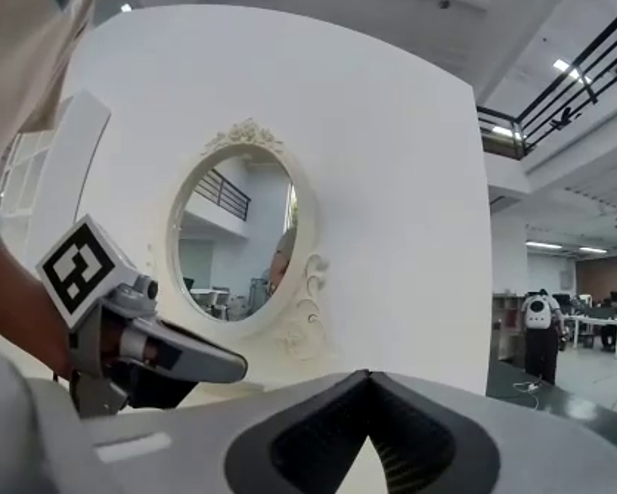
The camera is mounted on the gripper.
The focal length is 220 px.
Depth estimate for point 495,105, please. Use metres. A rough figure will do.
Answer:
2.89 metres
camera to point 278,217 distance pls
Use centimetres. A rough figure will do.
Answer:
70 centimetres
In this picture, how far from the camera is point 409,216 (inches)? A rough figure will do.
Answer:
25 inches
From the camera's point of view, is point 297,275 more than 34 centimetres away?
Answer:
yes
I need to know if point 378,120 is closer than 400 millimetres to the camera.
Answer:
no
